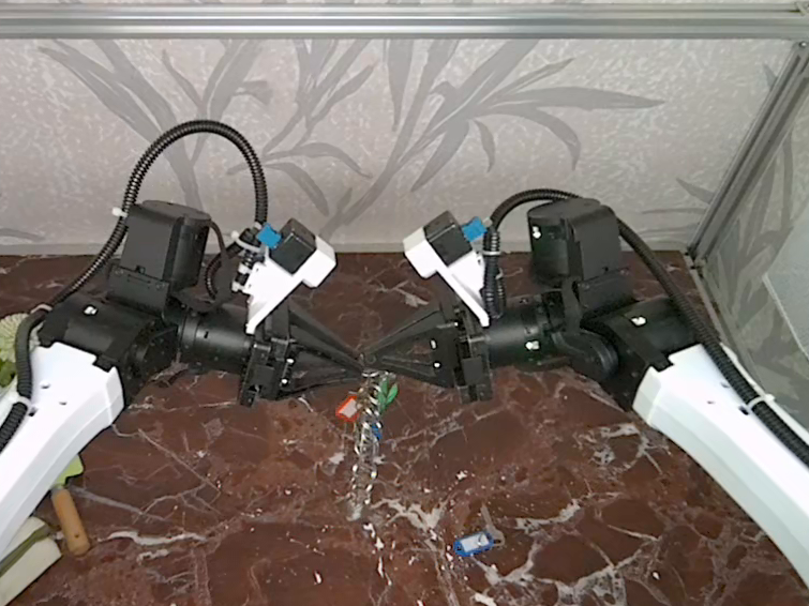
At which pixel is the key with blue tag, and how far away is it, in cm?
(481, 542), 92.7 cm
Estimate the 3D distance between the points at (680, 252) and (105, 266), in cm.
99.0
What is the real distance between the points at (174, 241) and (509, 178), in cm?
73.4
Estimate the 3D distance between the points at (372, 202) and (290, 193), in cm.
12.8
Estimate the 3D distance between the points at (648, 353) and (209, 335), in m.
0.332
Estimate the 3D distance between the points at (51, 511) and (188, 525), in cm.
16.3
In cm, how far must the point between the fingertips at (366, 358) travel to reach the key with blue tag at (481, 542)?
36.2
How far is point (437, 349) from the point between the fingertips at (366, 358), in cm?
6.3
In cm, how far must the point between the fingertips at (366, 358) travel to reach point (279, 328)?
9.3
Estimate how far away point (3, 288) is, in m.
1.200
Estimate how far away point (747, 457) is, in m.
0.499
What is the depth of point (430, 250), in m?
0.627
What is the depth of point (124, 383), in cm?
56.8
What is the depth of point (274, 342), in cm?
63.4
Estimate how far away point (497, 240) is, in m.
0.635
